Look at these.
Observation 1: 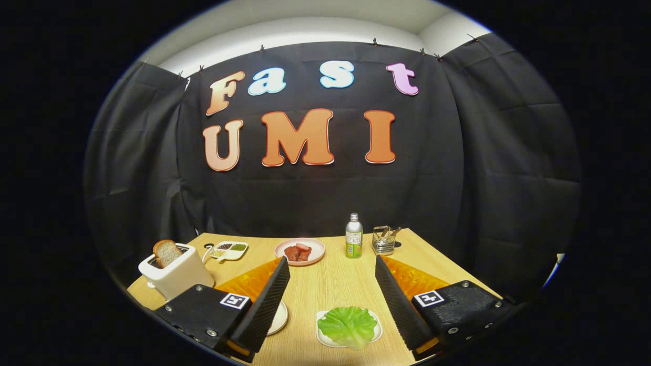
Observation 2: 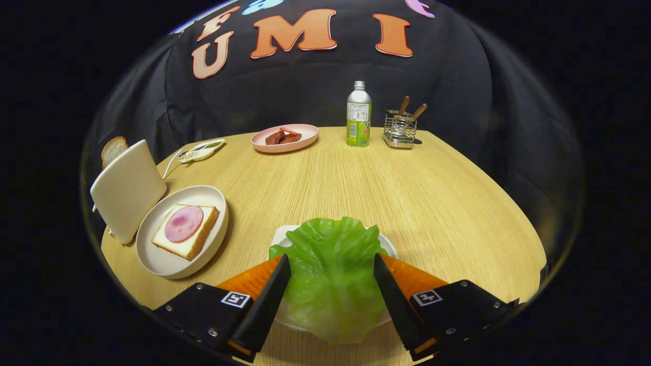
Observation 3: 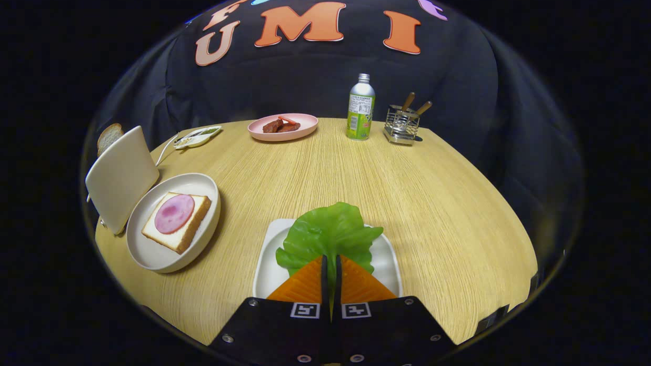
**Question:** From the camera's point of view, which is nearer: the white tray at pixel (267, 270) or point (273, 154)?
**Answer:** the white tray at pixel (267, 270)

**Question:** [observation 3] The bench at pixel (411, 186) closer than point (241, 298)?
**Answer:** no

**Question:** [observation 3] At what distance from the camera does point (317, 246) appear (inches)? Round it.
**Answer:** 6 in

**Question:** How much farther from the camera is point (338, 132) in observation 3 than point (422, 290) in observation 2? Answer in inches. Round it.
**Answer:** 17 in

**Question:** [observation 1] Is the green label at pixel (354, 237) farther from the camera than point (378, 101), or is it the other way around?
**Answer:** point (378, 101)

